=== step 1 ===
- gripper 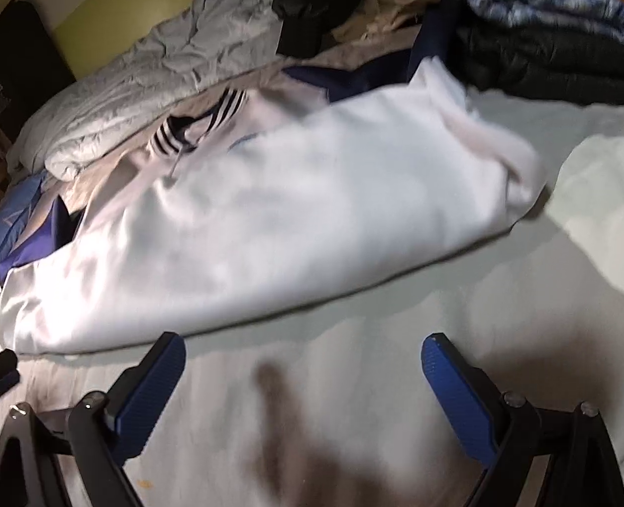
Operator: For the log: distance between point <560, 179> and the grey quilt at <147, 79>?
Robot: Just about 98.5 cm.
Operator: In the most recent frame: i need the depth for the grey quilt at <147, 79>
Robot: Around 70.8 cm.
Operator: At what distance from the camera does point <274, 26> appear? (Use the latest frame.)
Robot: The depth is 55.6 cm.
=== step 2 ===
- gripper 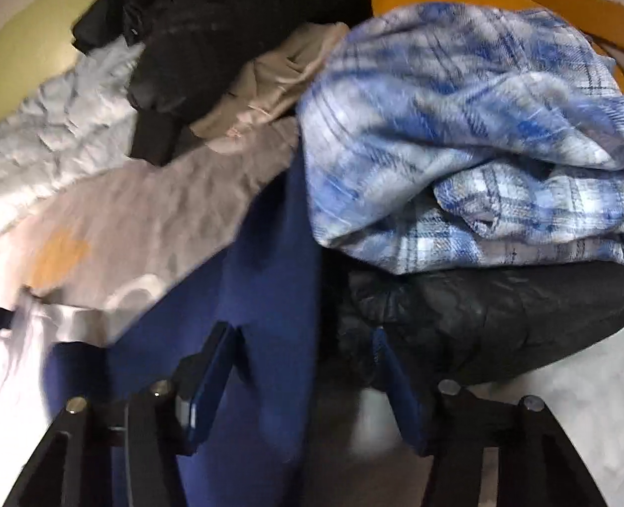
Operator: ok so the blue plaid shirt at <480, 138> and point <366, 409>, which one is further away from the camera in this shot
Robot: Point <366, 409> lies farther out.
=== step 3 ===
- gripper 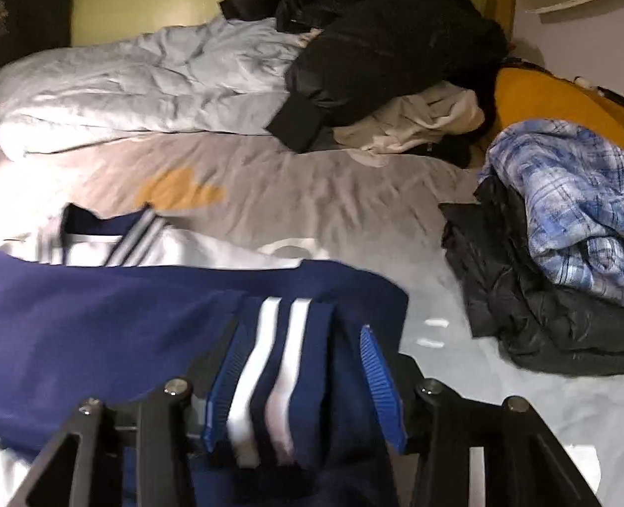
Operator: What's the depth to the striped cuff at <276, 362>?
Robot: Maybe 15.5 cm.
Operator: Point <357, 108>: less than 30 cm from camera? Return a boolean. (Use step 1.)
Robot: true
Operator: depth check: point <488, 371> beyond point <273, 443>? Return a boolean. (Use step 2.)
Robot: true
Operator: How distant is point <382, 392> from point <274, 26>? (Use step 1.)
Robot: Somewhere around 73.6 cm.
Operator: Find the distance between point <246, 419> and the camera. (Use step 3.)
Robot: Its depth is about 12.9 cm.
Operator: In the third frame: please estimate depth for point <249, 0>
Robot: 55.2 cm.
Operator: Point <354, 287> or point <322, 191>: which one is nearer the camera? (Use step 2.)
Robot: It looks like point <322, 191> is nearer.
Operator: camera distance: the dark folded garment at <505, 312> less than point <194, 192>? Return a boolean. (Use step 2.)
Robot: true
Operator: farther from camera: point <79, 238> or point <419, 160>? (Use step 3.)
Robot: My answer is point <419, 160>.
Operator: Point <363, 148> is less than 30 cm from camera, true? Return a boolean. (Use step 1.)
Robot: true
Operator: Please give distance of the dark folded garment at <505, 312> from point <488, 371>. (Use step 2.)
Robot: Somewhere around 3.5 cm.
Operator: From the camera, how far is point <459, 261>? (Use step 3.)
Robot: Close to 24.8 cm.
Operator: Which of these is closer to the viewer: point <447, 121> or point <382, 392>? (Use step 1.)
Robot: Point <382, 392>, by the look of it.
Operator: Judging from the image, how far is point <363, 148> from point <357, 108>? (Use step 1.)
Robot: Just about 4.3 cm.
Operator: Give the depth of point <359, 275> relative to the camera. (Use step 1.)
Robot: 14.5 cm, roughly.
